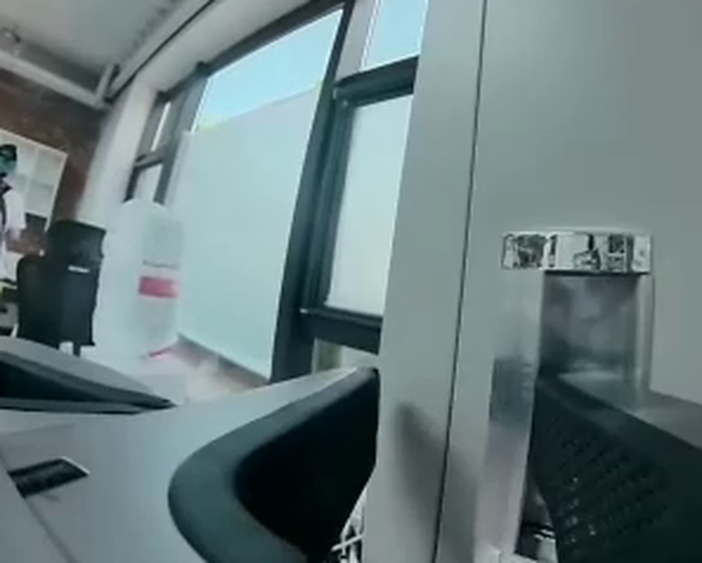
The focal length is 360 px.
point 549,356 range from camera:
0.091m.
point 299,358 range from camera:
1.286m.
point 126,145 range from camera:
2.974m.
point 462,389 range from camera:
0.105m.
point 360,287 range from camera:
1.152m.
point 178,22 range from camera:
2.086m.
